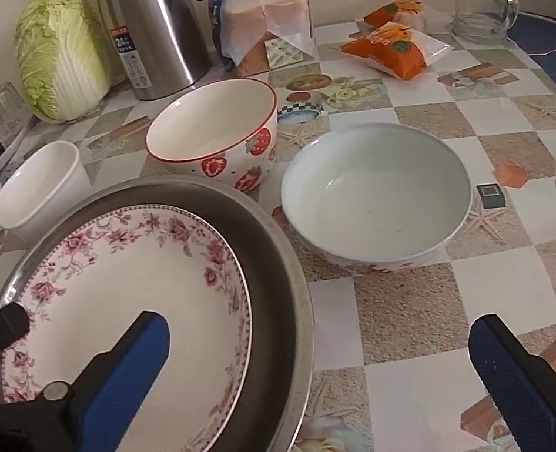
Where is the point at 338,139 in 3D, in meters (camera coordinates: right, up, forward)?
(0.041, 0.059, 0.241)

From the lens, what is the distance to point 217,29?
383 mm

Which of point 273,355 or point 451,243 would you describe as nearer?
point 273,355

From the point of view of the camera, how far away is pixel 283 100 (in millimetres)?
376

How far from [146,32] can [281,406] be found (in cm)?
44.2

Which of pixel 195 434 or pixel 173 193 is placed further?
pixel 173 193

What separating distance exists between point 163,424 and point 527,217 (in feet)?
0.901

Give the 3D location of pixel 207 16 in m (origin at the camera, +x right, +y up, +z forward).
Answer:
(-0.108, 0.296, 0.448)

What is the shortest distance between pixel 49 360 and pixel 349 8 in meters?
0.586

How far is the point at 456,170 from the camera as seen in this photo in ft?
0.655

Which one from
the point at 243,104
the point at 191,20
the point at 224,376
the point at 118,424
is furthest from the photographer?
the point at 191,20

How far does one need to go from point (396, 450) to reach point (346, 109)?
303 millimetres

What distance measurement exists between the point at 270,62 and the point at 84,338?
37.0 centimetres

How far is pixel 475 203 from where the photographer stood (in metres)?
0.240

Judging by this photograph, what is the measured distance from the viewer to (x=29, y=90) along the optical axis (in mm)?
403

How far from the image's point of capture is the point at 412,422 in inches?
6.44

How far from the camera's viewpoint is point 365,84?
367 millimetres

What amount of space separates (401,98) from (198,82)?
0.906 ft

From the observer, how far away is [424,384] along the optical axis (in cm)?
17.5

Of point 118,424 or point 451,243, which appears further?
point 451,243

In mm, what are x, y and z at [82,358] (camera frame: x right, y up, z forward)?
(-130, -88, 202)

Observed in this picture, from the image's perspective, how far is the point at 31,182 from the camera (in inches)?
12.94

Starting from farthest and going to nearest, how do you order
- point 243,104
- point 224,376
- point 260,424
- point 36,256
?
point 243,104
point 36,256
point 224,376
point 260,424
